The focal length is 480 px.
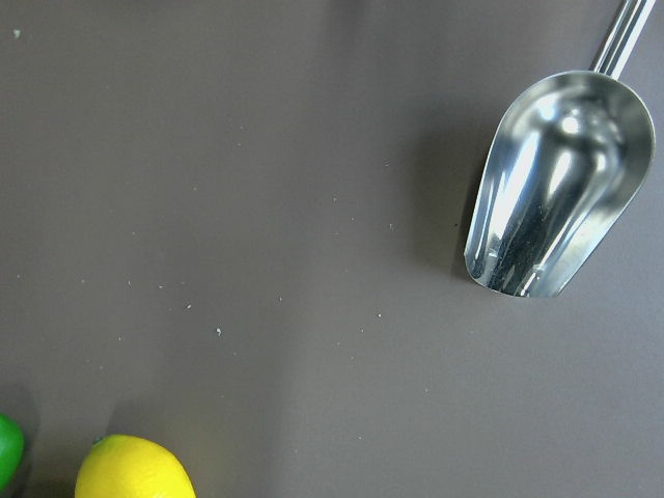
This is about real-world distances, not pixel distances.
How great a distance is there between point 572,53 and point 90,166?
348 millimetres

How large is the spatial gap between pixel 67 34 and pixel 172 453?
12.03 inches

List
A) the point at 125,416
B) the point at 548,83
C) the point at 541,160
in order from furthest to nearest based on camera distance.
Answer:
the point at 125,416
the point at 541,160
the point at 548,83

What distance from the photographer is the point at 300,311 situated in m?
0.336

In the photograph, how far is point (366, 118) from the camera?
0.336 m

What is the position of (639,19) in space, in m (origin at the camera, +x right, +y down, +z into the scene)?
(0.182, -0.136, 0.284)

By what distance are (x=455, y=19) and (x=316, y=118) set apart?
0.394ft

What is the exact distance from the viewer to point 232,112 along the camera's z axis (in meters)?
0.337

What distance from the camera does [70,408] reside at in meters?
0.337

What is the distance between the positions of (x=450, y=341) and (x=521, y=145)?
14.0 cm

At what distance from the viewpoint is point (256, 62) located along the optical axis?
0.337 m

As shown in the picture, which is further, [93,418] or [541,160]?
[93,418]

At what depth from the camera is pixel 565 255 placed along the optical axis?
0.310m

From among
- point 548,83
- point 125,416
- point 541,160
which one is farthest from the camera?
point 125,416

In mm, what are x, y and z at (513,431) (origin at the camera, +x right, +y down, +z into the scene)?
(126, 128, 335)

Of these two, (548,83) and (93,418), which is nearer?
(548,83)

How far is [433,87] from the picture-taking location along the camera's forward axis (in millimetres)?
336

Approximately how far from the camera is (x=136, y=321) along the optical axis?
337mm

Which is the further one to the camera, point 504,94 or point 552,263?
point 504,94

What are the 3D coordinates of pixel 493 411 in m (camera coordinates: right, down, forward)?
(0.112, 0.115, 0.335)

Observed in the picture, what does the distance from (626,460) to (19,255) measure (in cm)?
45.0

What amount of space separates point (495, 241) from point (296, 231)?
0.444 ft

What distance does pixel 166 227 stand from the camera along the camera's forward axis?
33.7 centimetres
